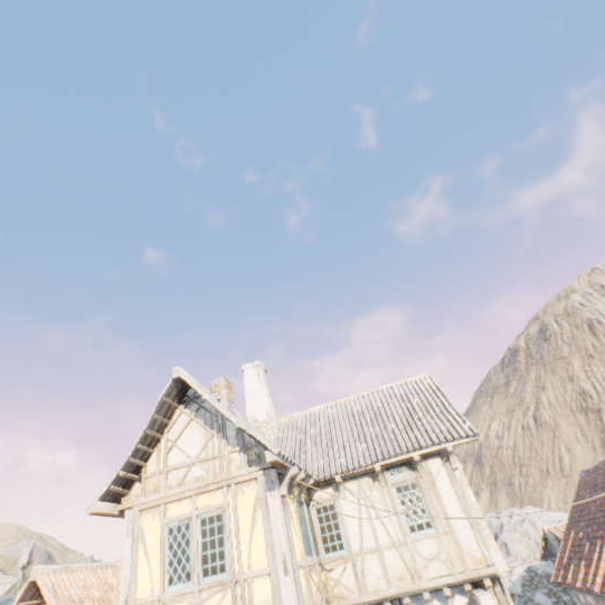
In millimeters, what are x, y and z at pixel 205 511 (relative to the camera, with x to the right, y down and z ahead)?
(-2388, 5105, 8494)

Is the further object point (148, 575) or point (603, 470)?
point (603, 470)

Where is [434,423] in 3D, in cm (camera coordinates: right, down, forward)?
(410, 387, 1154)

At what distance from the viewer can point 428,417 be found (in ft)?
39.0

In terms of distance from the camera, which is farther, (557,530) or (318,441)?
(557,530)

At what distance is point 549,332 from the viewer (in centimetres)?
7958

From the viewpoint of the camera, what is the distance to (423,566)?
9.46 m

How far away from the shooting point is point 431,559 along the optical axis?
9.51 meters

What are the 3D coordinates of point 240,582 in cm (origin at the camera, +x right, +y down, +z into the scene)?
(-135, 601, 754)

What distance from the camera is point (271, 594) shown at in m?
7.34

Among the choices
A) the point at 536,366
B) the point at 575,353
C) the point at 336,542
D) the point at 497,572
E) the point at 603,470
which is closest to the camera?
the point at 497,572

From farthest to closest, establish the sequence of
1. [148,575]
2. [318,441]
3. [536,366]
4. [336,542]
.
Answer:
[536,366], [318,441], [336,542], [148,575]

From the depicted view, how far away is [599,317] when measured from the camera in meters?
69.3

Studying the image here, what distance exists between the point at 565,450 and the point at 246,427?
61.4m

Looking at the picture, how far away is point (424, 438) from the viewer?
10.9 m

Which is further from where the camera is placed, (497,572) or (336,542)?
(336,542)

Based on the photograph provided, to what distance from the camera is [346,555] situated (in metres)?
9.94

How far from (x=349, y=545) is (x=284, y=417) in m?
5.42

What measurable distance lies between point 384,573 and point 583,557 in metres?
7.44

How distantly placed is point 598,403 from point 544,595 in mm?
45154

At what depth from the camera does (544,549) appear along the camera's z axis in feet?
67.9

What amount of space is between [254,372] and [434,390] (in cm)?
705

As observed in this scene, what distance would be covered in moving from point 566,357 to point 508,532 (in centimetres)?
5393
